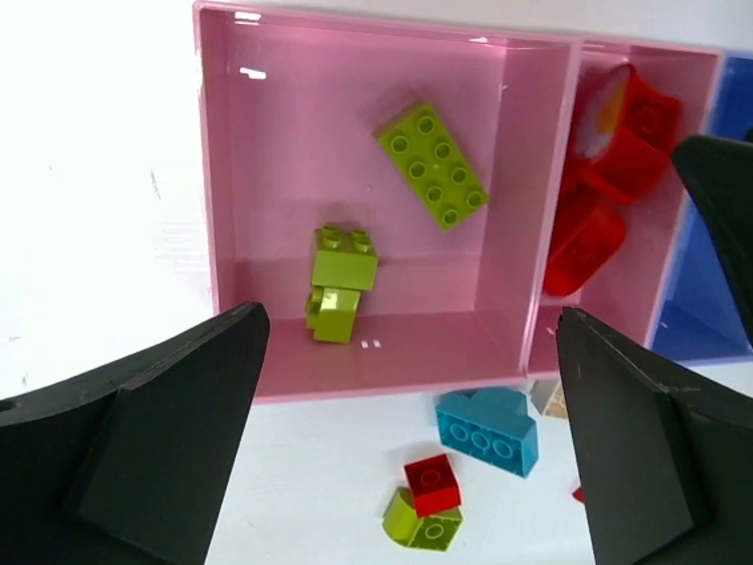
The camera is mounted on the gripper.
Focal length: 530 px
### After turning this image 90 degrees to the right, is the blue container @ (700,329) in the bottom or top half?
bottom

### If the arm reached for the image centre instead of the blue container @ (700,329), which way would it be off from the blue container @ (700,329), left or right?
left

